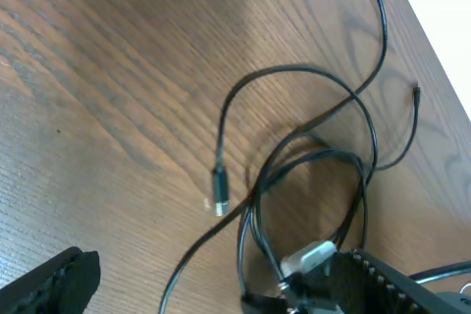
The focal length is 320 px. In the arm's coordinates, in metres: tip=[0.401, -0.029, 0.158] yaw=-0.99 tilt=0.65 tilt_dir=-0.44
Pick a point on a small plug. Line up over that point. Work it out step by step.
Small plug: pixel (219, 174)
Spot straight below the gripper: (92, 173)
Offset right in the image ≈ 0.109 m
Offset up in the image ≈ -0.011 m
Image right, in the arm's axes = (cos(yaw), sin(yaw)) = (cos(-0.99), sin(-0.99)) = (0.549, -0.836)
Image up, in the arm's axes = (-sin(yaw), cos(yaw)) = (0.836, 0.549)
Move = offset right * image right + offset up * image up = 0.109 * (0.549, -0.836) + (-0.011) * (0.836, 0.549) = (0.051, -0.097) m
Goal = tip + move = (0.401, -0.029) + (0.051, -0.097) = (0.452, -0.126) m
Length of the move = sqrt(0.051^2 + (-0.097)^2) = 0.110 m
Lined up to begin with (within 0.02 m)? 0.110 >= 0.02, so no
